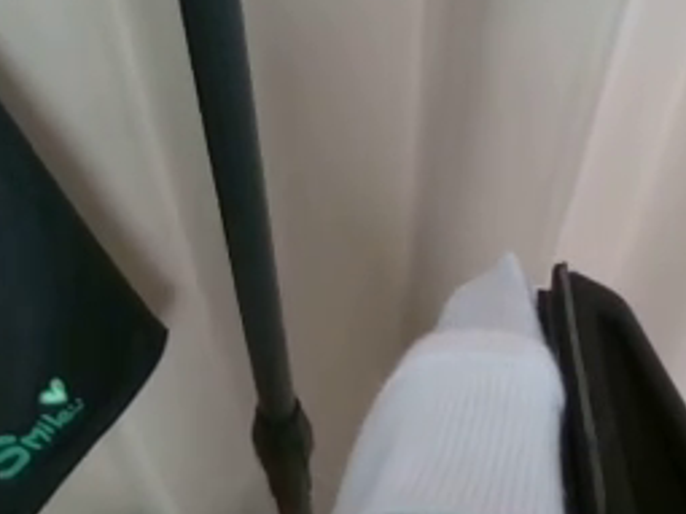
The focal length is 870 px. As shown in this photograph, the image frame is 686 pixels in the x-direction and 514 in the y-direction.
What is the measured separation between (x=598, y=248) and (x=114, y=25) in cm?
41.3

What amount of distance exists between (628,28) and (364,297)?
0.371 metres

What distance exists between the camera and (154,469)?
1044mm

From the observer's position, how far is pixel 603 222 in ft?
2.343

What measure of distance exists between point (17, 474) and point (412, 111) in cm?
41.6

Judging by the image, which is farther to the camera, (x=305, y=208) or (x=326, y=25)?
(x=305, y=208)

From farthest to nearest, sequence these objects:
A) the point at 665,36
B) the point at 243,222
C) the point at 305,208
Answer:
1. the point at 305,208
2. the point at 665,36
3. the point at 243,222

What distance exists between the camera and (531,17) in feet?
1.886

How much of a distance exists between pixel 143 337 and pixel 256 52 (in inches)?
10.47

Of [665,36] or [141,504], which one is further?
[141,504]

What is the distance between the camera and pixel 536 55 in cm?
59.6

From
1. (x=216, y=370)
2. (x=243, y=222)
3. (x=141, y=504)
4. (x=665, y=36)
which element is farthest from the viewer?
(x=141, y=504)

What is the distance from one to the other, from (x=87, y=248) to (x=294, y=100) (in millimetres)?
184

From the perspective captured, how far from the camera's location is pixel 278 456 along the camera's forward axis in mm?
516

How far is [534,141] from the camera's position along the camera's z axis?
654mm

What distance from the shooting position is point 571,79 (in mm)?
602

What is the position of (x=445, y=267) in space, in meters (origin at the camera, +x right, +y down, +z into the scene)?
(0.097, 0.010, 0.819)

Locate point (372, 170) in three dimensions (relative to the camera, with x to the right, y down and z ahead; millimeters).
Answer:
(26, -67, 712)

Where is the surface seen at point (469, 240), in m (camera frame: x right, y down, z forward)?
(0.112, -0.014, 0.770)

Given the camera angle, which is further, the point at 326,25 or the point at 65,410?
the point at 65,410

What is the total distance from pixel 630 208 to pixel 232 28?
0.484 metres

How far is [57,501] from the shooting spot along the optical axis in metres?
1.159

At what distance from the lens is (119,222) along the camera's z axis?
774 mm
